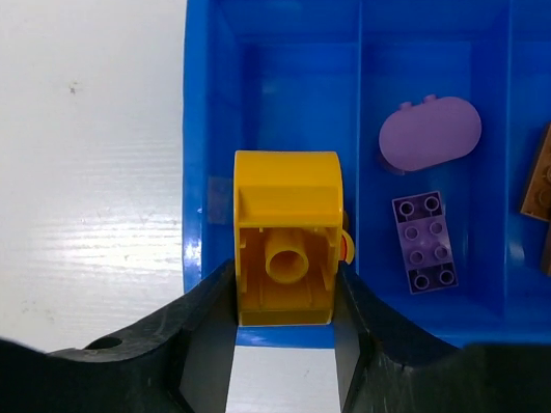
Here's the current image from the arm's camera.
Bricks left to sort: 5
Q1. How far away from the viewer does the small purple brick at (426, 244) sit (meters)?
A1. 0.258

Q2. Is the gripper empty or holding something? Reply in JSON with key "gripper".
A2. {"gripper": "holding something"}

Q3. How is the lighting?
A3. Bright enough, with some glare

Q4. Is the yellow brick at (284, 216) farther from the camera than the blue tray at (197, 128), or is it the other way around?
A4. blue tray

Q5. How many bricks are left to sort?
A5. There are 5 bricks left to sort.

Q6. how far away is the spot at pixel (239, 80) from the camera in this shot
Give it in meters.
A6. 0.289

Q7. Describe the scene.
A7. A black gripper holds a yellow toy brick over a blue tray split into compartments. Purple pieces lie in one compartment and brown pieces are partly visible in another. The tray rests on a white surface.

